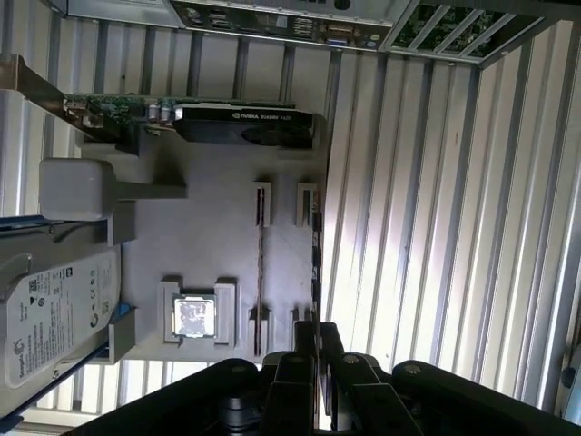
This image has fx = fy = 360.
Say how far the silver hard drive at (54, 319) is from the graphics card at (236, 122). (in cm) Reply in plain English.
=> Measured in 3D, the distance from the silver hard drive at (54, 319) to the graphics card at (236, 122) is 16.7cm.
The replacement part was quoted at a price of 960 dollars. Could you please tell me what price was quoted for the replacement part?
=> 960 dollars
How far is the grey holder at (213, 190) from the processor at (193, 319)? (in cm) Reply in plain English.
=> distance from the grey holder at (213, 190) to the processor at (193, 319) is roughly 10.8cm
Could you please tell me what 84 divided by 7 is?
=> 12
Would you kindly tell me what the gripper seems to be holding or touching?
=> The black gripper's jaws appear to be around a thin, upright stick like a computer memory module.
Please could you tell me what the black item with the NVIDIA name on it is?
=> A graphics card
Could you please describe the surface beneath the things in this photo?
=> There is a flat grey board resting on a ribbed, silvery metal surface.
